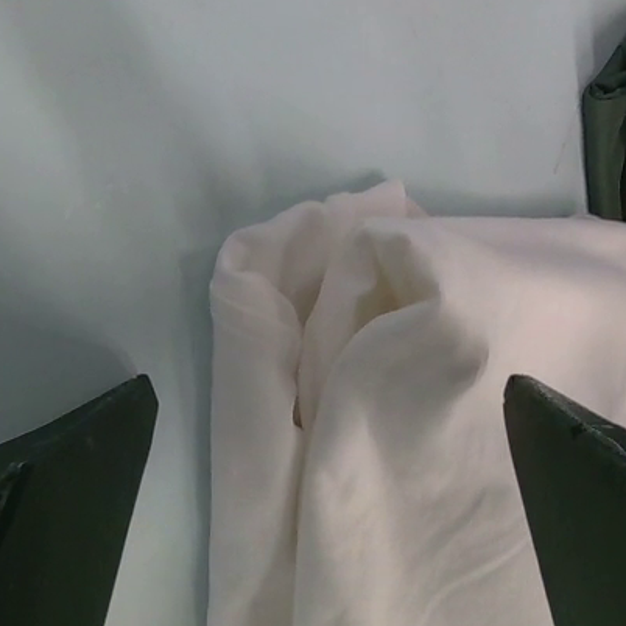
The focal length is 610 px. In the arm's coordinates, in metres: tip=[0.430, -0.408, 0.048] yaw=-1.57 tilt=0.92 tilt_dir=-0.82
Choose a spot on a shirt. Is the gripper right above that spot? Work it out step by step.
Shirt: at (436, 453)
Going straight down, the gripper lands at: (324, 390)
Error right in the picture ≈ 0.026 m
Error up in the picture ≈ -0.023 m
Picture right, in the arm's axes = (cos(yaw), sin(yaw)) = (cos(-1.57), sin(-1.57)) = (0.001, -1.000)
Picture up, in the arm's axes = (-sin(yaw), cos(yaw)) = (1.000, 0.001)
Move = error right × picture right + error up × picture up = 0.026 × (0.001, -1.000) + (-0.023) × (1.000, 0.001) = (-0.023, -0.026) m
Goal = tip + move = (0.430, -0.408) + (-0.023, -0.026) = (0.407, -0.434) m
Length of the move = √((-0.023)² + (-0.026)²) = 0.035 m
Lined up (within 0.02 m)? 0.035 ≥ 0.02, so no
